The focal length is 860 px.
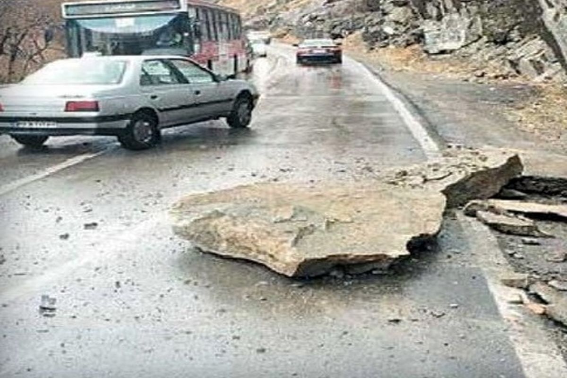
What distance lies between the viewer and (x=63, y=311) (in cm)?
536

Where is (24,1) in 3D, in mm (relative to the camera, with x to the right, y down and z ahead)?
(-8893, -6457, 29547)

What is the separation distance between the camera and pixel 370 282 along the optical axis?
19.4 feet

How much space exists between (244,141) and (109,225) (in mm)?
5925

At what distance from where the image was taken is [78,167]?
36.0ft

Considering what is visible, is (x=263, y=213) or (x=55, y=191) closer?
(x=263, y=213)

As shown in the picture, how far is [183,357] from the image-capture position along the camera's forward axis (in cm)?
462

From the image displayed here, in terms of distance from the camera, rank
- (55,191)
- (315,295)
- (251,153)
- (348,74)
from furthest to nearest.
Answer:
(348,74)
(251,153)
(55,191)
(315,295)

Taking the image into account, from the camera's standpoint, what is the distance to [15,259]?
21.5 feet

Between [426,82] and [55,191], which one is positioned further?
[426,82]

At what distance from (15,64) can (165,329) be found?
89.3 ft

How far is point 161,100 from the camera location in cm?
1289

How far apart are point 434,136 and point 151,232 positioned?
23.5ft

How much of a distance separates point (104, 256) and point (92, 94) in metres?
5.70

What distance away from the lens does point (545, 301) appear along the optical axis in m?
5.51

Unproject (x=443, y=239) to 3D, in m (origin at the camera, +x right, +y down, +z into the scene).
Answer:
(1.31, 0.42, 7.05)

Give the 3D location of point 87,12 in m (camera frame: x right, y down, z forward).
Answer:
(-4.86, -4.38, 21.34)

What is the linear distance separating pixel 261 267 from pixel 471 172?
3.07 meters

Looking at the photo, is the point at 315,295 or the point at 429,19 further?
the point at 429,19

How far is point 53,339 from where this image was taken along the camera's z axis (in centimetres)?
489

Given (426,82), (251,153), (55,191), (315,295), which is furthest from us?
(426,82)

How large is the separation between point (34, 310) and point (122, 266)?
1057 mm

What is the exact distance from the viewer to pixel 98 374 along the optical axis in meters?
4.40
